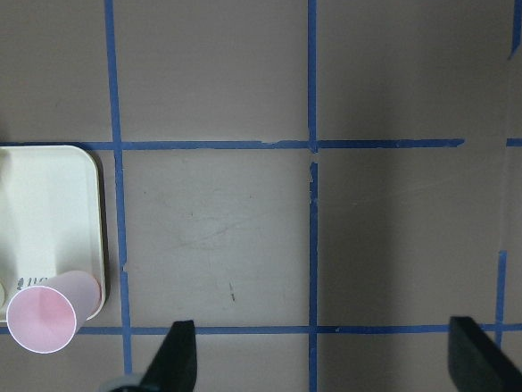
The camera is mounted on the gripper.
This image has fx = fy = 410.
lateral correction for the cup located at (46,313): left
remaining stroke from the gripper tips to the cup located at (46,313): 30 centimeters
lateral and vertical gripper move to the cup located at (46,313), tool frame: left by 29 centimeters; down by 13 centimeters
